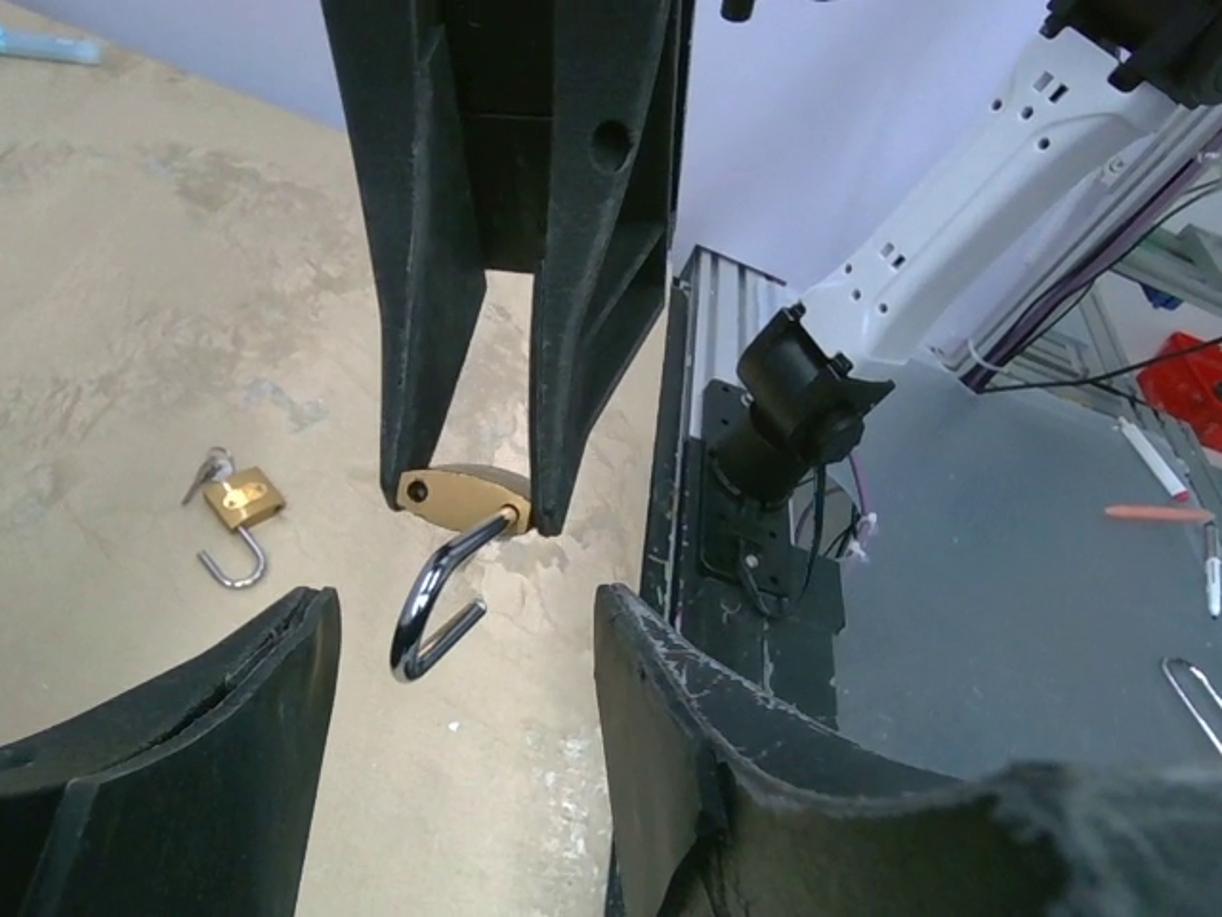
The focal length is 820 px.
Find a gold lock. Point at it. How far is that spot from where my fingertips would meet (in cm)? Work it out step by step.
Where the fingertips would meet: at (463, 605), depth ≈ 14.8 cm
Gold lock: at (243, 497), depth ≈ 48.1 cm
Forward = object depth − fingertip depth = 48.1 − 14.8 = 33.3 cm
Right of the fingertips ≈ -14.7 cm
Down from the fingertips ≈ -0.7 cm
Total distance = √(forward² + right² + down²) = √(33.3² + (-14.7)² + (-0.7)²) = 36.4 cm
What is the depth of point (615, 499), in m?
0.586
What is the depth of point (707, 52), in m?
0.689
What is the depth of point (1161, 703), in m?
0.610
